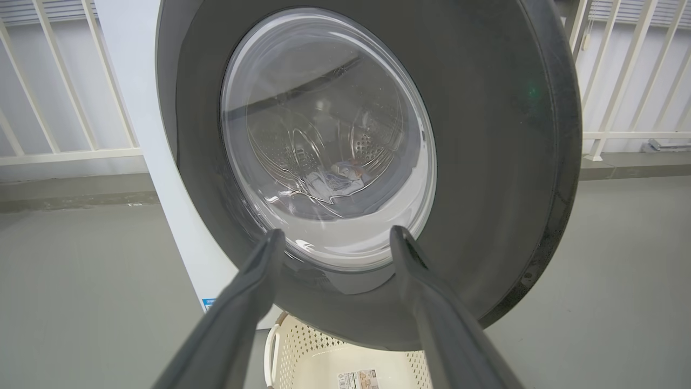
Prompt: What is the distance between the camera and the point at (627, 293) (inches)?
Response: 26.2 inches

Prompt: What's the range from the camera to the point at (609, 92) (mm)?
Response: 1203 millimetres

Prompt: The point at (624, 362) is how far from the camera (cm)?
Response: 50.6 centimetres

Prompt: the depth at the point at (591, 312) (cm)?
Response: 62.1 centimetres

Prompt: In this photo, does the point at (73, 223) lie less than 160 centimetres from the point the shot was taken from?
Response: yes

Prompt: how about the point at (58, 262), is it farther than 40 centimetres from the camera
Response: yes

